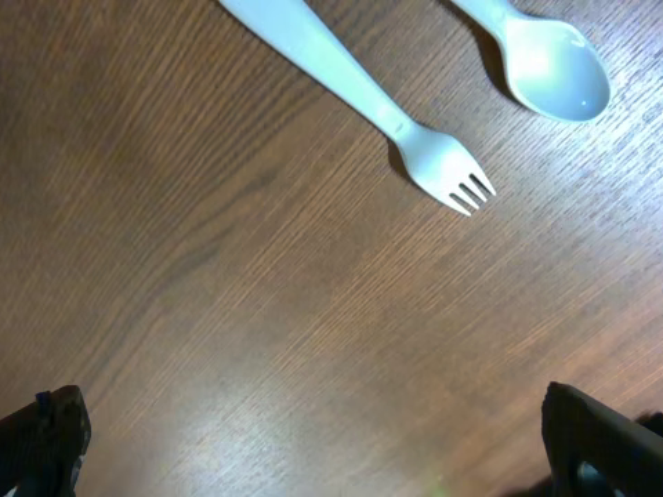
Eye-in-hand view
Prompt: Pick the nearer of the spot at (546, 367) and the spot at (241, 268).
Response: Should be the spot at (241, 268).

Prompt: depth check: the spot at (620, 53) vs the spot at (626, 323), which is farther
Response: The spot at (626, 323), I'd say.

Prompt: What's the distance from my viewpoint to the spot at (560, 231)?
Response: Its depth is about 24.3cm.

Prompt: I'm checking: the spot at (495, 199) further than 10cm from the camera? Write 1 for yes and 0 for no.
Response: 1

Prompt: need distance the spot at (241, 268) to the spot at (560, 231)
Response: Roughly 17.0cm in a straight line.

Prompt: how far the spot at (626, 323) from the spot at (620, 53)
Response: About 16.2cm.

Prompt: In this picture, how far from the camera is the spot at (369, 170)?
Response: About 21.5cm from the camera.

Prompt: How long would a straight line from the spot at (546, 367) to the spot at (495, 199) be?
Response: About 13.0cm apart.

